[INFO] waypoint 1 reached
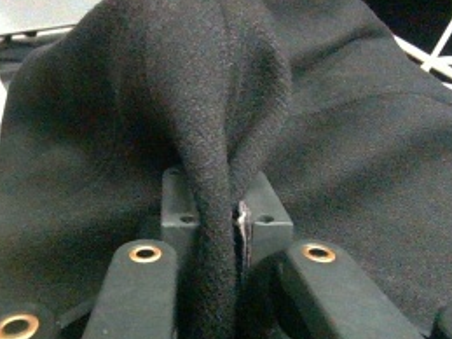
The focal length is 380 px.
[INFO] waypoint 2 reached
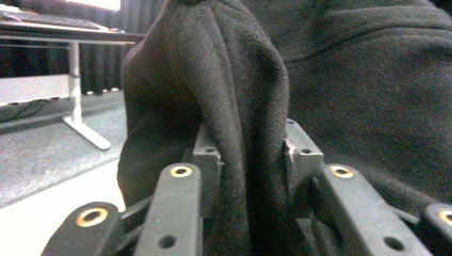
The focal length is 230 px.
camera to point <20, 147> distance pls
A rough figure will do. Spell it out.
One thousand three hundred sixty-eight millimetres.
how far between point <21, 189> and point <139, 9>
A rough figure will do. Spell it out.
One thousand four hundred eighty-eight millimetres.
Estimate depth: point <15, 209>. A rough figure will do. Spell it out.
Nine hundred ninety-three millimetres.
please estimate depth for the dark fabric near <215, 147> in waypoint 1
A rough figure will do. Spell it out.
Eighty-six millimetres.
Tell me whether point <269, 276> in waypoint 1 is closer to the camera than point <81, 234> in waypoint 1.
Yes.
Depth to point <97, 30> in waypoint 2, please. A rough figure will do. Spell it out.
One thousand one hundred twenty-five millimetres.
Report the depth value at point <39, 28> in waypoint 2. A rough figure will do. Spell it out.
Eight hundred eighty-one millimetres.
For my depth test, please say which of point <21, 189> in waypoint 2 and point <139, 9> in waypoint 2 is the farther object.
Point <139, 9> in waypoint 2.
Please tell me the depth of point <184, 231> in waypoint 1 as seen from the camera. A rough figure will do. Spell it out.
Eighty-one millimetres.
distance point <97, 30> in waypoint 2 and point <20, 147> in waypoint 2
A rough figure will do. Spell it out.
Eight hundred seventy-five millimetres.
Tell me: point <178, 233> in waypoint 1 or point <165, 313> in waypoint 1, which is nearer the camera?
Point <165, 313> in waypoint 1.
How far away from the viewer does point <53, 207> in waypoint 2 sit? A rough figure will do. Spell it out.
One thousand thirty-five millimetres.
